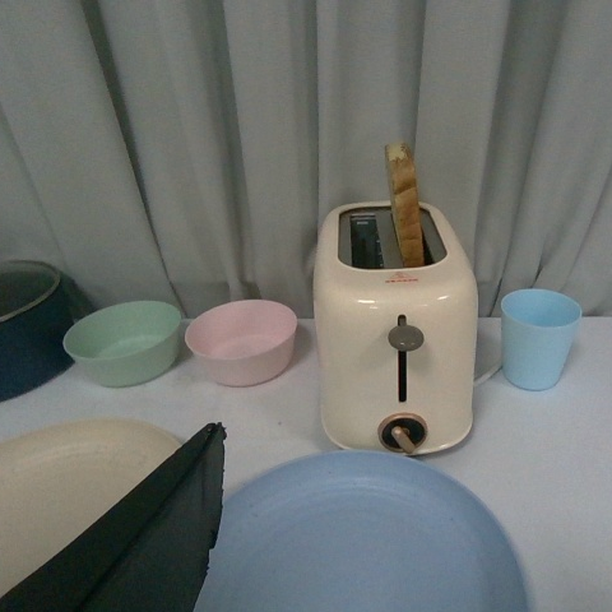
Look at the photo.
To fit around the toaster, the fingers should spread 121 millimeters.
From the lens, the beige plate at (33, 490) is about 403 millimeters away.
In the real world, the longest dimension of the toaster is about 186 millimeters.
